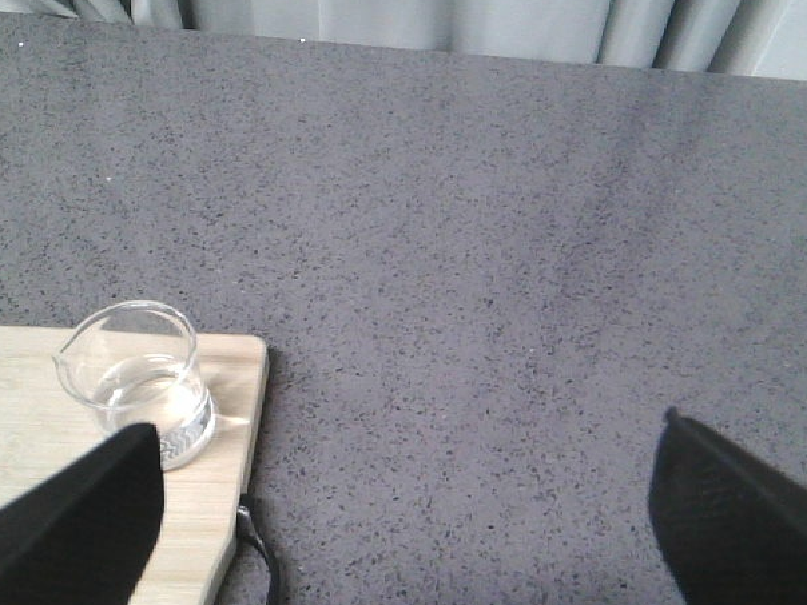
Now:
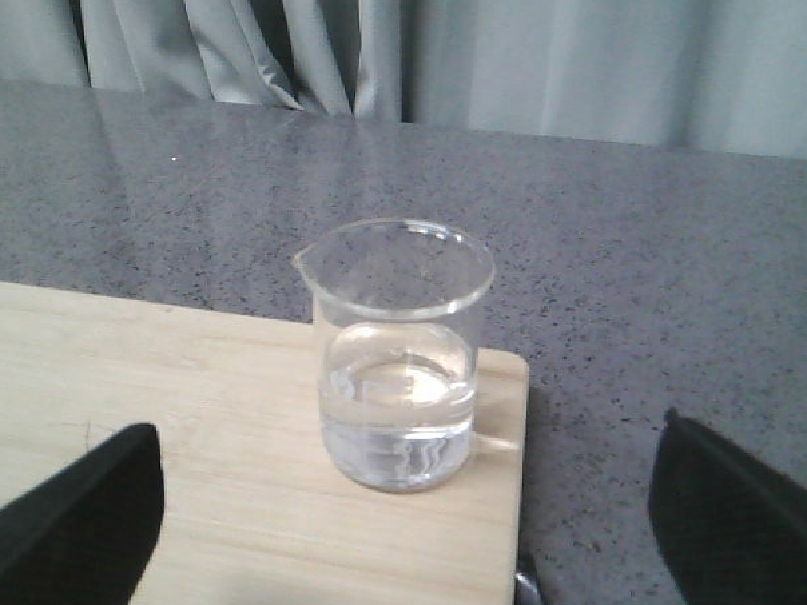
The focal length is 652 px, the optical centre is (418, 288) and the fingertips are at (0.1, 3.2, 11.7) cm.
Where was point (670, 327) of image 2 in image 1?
[387, 278]
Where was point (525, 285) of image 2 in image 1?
[284, 245]
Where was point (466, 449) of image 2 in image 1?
[212, 430]
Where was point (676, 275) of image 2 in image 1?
[404, 220]
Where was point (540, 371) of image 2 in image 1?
[285, 335]
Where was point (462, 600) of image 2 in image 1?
[202, 538]
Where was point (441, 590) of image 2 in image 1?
[189, 534]
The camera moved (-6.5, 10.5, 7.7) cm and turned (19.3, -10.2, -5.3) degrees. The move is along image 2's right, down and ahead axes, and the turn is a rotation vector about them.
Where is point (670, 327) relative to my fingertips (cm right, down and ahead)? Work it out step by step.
In image 1: (387, 278)
Lens distortion: small
Corrected for the turn = (387, 278) rotated by (-19.3, 10.2, 5.3) degrees = (496, 509)
Shift in y = 509 - 327 = 182 px
Pixels from centre = 509 - 288 = 221 px
Depth = (focal length × move down - pixels from centre × move ahead) / shift = (652 × 10.5 - 221 × 7.7) / 182 = (6846 - 1701.7) / 182 = 5144.3 / 182 = 28.3 cm
Right of the camera = (x - centre x) × depth / focal length = (670 - 418) × 28.3 / 652 = 10.9 cm
Down from the camera = (y - centre y) × depth / focal length = (327 - 288) × 28.3 / 652 = 1.7 cm
Offset = (right, down, depth) - fingertips = (10.9, 1.7, 28.3) - (0.1, 3.2, 11.7) = (10.8, -1.5, 16.6) cm
Is that point where the fingertips would close? no
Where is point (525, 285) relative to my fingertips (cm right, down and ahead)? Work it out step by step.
In image 1: (284, 245)
Lens distortion: small
Corrected for the turn = (284, 245) rotated by (-19.3, 10.2, 5.3) degrees = (395, 461)
Shift in y = 461 - 285 = 176 px
Pixels from centre = 461 - 288 = 173 px
Depth = (focal length × move down - pixels from centre × move ahead) / shift = (652 × 10.5 - 173 × 7.7) / 176 = (6846 - 1332.1) / 176 = 5513.9 / 176 = 31.3 cm
Right of the camera = (x - centre x) × depth / focal length = (525 - 418) × 31.3 / 652 = 5.1 cm
Down from the camera = (y - centre y) × depth / focal length = (285 - 288) × 31.3 / 652 = -0.1 cm
Offset = (right, down, depth) - fingertips = (5.1, -0.1, 31.3) - (0.1, 3.2, 11.7) = (5.0, -3.3, 19.6) cm
Is that point where the fingertips would close? no
